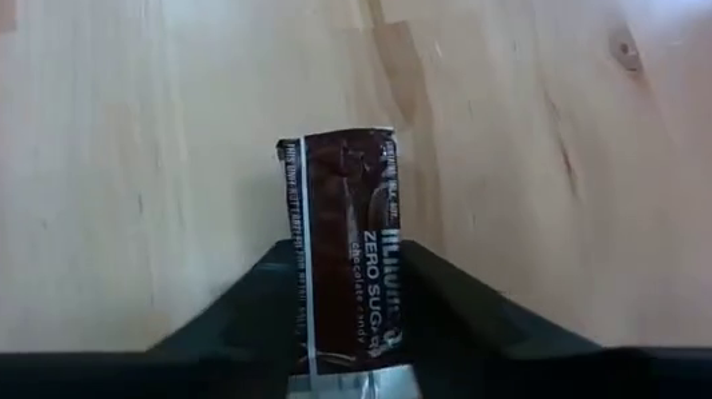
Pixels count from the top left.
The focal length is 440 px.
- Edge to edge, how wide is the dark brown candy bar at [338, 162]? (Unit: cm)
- ~2.0 cm
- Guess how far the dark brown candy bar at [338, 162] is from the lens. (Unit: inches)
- ~3.3 in
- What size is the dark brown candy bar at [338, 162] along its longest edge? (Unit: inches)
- ~1.8 in
